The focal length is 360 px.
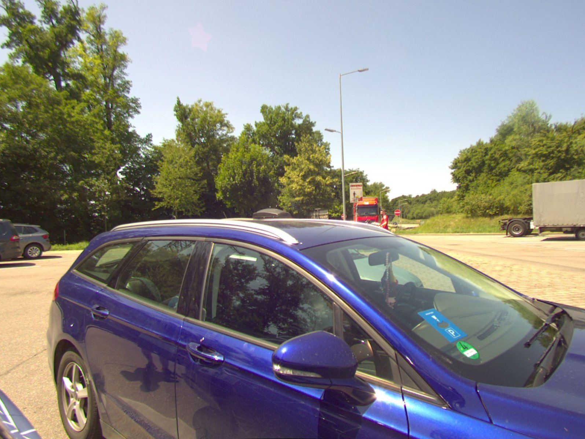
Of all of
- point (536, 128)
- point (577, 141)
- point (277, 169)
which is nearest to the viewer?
point (577, 141)

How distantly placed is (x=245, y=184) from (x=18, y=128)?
18100 mm

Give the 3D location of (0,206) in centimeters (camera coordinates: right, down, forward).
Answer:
(-1990, -88, 2459)

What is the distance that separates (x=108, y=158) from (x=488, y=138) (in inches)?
1832

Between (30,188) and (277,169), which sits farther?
(277,169)

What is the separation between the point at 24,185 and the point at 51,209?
2481 millimetres

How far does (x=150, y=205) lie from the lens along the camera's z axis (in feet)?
123

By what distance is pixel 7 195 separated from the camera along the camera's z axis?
907 inches

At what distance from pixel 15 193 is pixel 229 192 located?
1647 centimetres

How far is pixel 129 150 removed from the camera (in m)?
39.0

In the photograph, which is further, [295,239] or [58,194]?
[58,194]

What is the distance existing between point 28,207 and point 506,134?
53.8 meters

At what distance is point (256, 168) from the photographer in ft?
116

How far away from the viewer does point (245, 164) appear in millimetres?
35288

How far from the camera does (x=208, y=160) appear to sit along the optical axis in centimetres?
5204

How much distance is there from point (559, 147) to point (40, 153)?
43.9 metres

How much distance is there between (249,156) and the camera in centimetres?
3532

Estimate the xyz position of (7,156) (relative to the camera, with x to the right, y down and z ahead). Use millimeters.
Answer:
(-19457, -4166, 24653)

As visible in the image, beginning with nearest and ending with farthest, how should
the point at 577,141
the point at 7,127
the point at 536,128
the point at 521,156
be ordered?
1. the point at 7,127
2. the point at 577,141
3. the point at 536,128
4. the point at 521,156

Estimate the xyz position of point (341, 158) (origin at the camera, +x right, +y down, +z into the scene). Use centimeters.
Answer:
(367, -441, 2733)

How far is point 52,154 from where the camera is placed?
80.7ft

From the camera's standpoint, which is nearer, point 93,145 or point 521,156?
point 93,145

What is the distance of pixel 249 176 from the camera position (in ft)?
114
